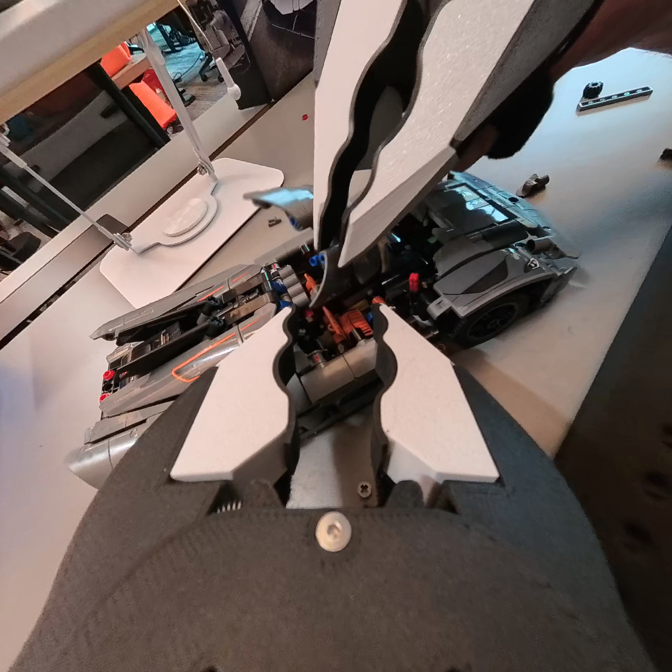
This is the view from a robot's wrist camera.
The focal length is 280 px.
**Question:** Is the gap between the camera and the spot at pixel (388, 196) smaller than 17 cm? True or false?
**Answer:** True

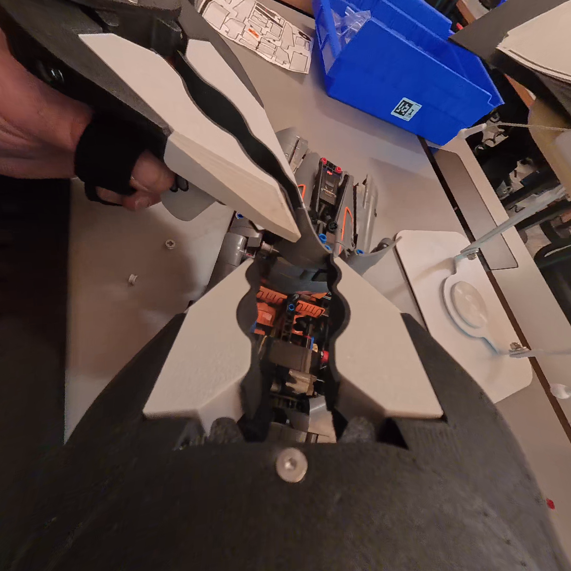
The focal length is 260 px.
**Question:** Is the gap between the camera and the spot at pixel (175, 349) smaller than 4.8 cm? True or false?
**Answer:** False

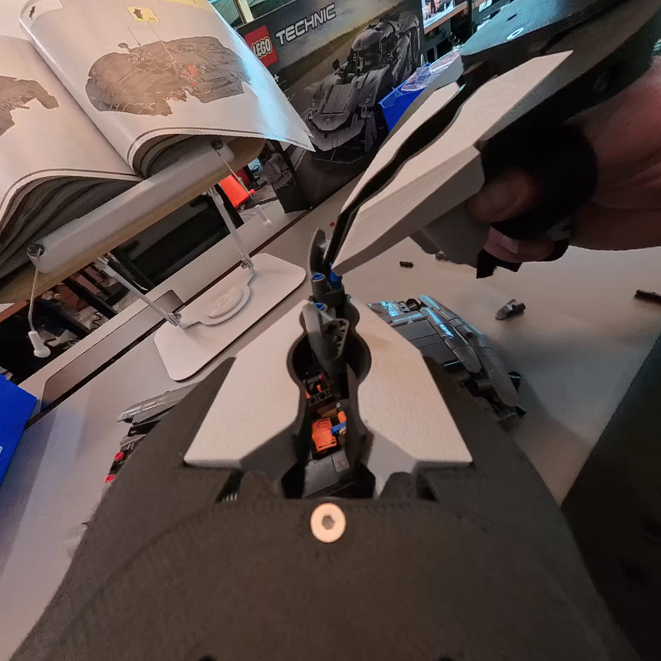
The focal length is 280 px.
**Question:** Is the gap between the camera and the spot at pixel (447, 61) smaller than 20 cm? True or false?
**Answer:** False

